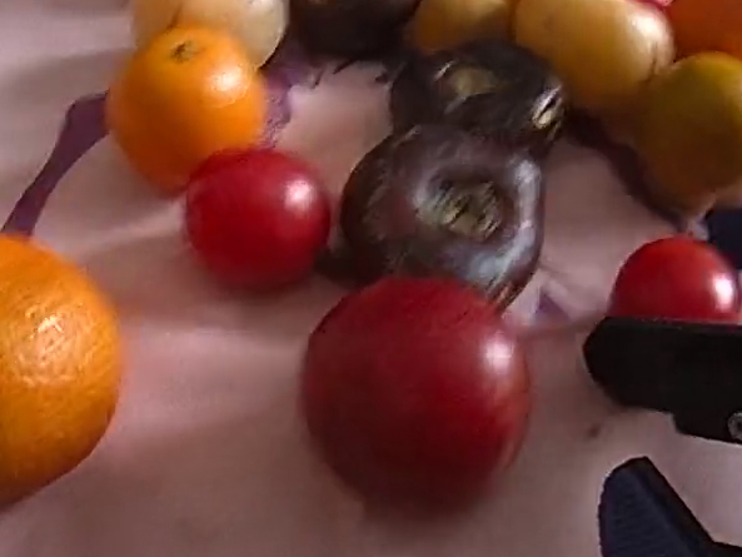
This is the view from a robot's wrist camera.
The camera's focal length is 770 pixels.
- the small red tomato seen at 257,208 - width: 2.8 centimeters
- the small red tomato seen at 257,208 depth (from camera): 14.6 centimeters
